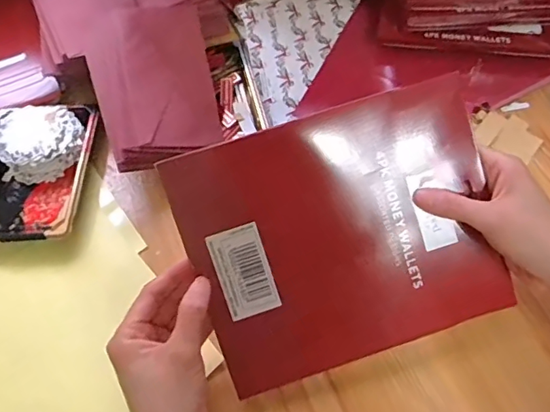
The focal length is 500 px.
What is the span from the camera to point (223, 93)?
56.6 centimetres

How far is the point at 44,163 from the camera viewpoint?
1.725 feet

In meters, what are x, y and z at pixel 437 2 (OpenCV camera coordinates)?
(0.170, -0.213, 0.508)

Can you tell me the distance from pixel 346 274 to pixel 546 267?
0.143 metres

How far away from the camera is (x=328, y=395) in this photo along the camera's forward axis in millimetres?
404

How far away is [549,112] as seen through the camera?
509 millimetres

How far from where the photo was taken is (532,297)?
1.395ft

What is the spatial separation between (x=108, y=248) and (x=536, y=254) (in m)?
0.378

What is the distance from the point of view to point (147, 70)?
1.732 feet

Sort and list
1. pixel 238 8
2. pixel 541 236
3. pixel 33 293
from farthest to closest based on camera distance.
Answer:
pixel 238 8
pixel 33 293
pixel 541 236

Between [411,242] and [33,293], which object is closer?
[411,242]

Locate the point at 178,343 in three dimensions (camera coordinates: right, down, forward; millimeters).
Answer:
(-66, 95, 353)

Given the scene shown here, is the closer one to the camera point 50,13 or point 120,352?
point 120,352

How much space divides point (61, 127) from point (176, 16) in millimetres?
179

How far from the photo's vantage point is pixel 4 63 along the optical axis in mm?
608

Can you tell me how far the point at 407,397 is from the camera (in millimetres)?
396

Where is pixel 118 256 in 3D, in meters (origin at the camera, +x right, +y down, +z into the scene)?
(-0.150, 0.049, 0.490)

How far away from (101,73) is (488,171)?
387 millimetres

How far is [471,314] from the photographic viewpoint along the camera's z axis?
394mm

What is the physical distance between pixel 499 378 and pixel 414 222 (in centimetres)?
14.2

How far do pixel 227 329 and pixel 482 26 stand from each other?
16.14 inches

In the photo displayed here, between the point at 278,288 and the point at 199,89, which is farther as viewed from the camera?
the point at 199,89

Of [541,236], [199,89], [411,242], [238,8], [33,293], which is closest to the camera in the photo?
[541,236]
